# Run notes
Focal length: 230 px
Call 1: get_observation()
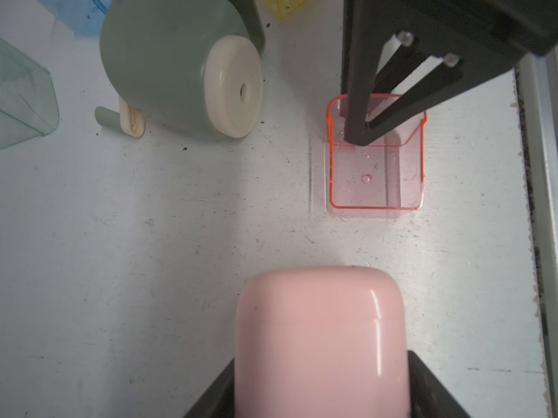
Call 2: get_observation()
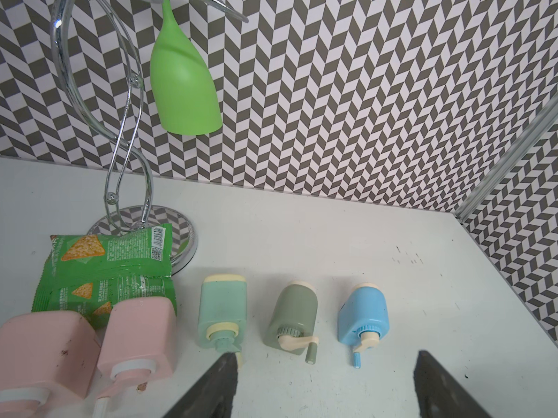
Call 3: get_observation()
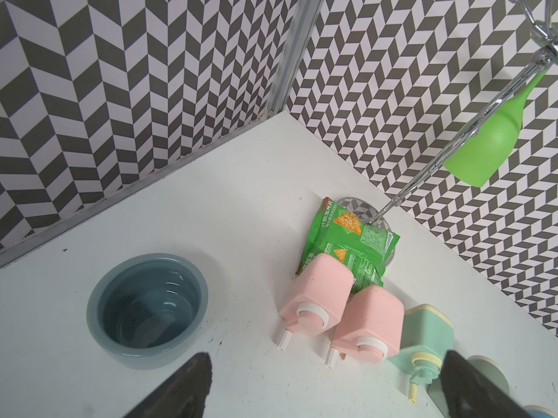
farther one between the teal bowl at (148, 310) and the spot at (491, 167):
The spot at (491, 167).
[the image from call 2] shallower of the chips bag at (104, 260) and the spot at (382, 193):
The chips bag at (104, 260).
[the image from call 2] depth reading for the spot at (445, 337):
39.8 cm.
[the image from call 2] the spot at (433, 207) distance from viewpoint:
73.8 cm.
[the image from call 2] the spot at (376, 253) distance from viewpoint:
52.6 cm.
